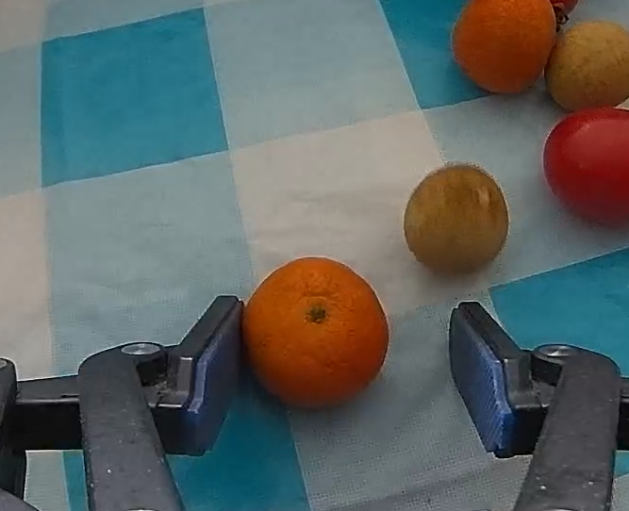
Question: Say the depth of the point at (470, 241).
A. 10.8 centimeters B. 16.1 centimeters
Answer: B

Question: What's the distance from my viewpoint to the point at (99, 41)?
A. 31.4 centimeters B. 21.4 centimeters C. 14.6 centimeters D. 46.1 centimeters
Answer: B

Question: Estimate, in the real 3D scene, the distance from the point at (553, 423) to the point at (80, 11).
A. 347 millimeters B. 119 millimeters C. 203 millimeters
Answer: C

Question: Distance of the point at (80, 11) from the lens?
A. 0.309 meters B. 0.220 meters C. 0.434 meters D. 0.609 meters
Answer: B

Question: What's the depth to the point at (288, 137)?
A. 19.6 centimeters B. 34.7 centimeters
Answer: A

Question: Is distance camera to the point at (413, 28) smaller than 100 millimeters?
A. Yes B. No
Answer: B

